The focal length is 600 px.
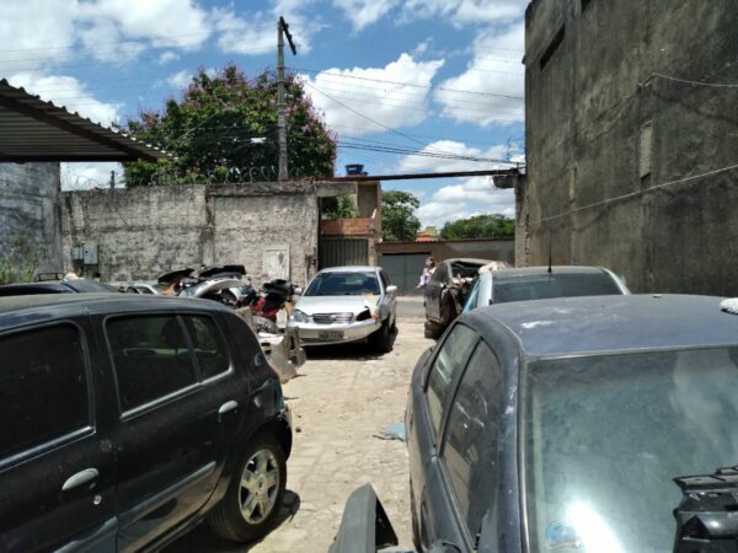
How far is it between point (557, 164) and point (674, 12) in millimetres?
6626

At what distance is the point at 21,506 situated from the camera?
2.04m

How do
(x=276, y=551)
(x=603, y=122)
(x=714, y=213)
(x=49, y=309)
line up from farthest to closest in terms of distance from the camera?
(x=603, y=122) > (x=714, y=213) > (x=276, y=551) > (x=49, y=309)

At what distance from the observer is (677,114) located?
8.69 meters

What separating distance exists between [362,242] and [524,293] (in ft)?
46.5

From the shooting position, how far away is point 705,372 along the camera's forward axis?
1968 mm

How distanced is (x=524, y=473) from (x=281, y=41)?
82.2 feet

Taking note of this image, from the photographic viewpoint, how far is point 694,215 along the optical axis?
8.28 meters

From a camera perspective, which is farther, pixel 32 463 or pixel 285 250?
pixel 285 250

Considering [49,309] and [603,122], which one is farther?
[603,122]

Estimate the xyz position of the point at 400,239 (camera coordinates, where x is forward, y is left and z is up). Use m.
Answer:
(53.38, -2.79, 3.34)

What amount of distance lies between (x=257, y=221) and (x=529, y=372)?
17.2m

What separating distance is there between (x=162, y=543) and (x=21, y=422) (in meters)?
0.97

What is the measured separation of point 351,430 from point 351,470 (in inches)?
45.3

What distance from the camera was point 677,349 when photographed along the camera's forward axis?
2.04m

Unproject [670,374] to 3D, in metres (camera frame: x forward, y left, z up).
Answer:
(1.97, -0.99, -0.32)

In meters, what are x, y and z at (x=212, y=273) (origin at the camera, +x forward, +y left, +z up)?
(11.05, 2.89, 0.06)

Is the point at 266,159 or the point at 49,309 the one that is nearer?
the point at 49,309

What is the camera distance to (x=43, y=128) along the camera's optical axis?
6.74 metres

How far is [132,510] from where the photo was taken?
2525mm

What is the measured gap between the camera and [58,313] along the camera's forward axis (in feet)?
8.13

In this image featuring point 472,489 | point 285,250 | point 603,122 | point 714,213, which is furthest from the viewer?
point 285,250

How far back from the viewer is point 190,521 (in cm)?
298
